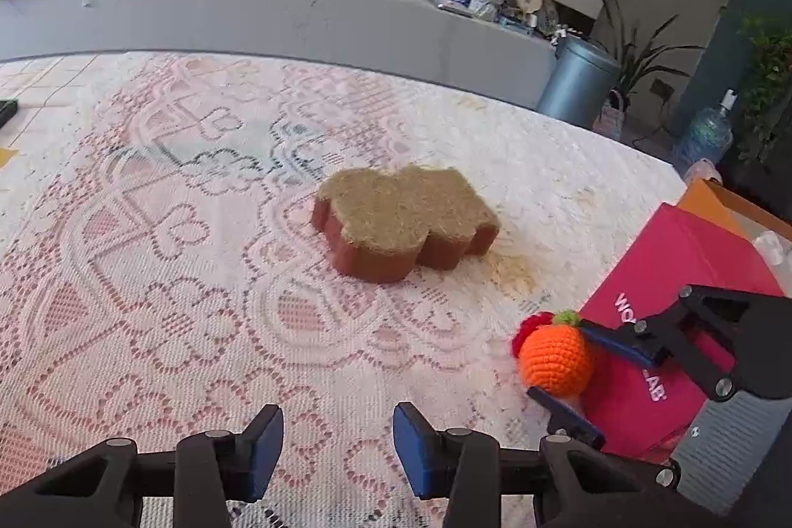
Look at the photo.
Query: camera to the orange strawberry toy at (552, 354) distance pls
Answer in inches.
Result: 9 in
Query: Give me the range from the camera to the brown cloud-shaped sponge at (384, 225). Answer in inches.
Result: 10 in
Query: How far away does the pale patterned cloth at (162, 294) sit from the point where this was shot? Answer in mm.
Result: 238 mm
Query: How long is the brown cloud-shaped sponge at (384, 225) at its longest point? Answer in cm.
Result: 12 cm
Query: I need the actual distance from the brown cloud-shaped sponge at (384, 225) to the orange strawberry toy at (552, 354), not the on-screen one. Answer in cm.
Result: 12 cm
